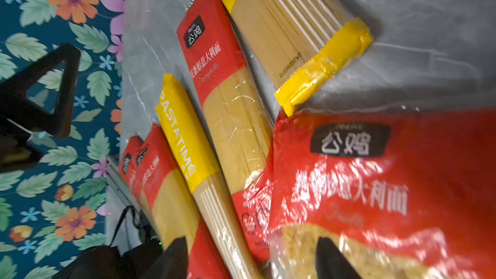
How do I get my jaws over to the red short-pasta bag located at <406, 167>? Need all three directions. Reply in plain English.
86 millimetres to the right, 10 millimetres up and 39 millimetres forward from the fingertips.
